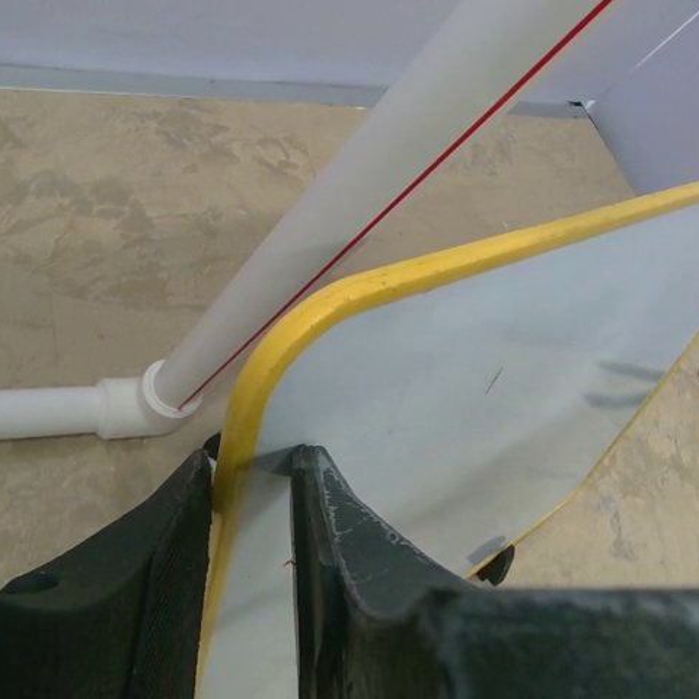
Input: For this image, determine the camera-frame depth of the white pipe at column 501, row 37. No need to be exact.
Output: That's 132 millimetres.
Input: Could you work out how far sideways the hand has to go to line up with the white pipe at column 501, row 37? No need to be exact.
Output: Around 52 millimetres right.
